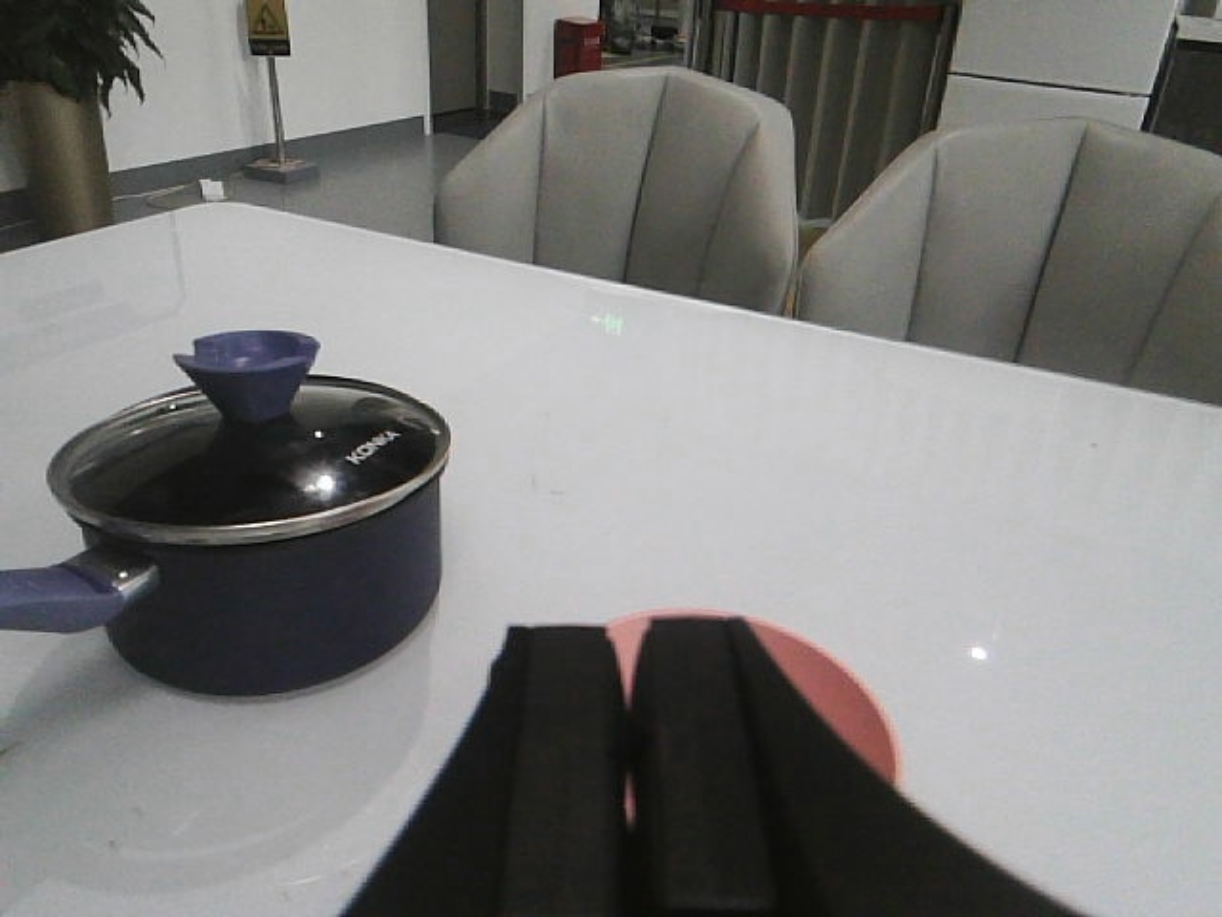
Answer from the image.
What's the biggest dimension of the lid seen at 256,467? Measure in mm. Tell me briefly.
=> In real life, the lid seen at 256,467 is about 172 millimetres long.
